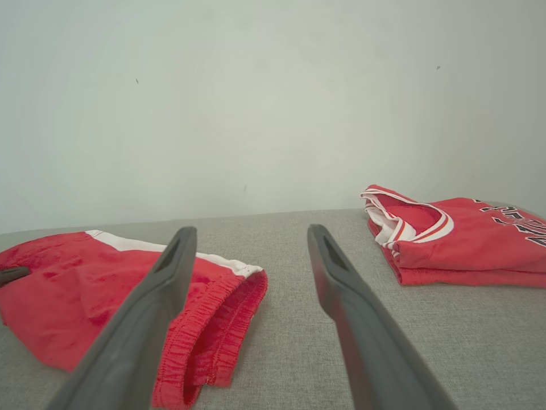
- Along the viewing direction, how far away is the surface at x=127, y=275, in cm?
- 27.7 centimeters
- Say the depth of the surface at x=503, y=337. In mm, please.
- 216 millimeters
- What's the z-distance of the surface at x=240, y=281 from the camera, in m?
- 0.216 meters
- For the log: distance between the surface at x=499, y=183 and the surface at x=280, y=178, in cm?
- 46.6 centimeters
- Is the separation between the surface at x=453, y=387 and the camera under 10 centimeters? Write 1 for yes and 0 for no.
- 0
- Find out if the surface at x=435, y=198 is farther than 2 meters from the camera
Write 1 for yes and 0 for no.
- 0
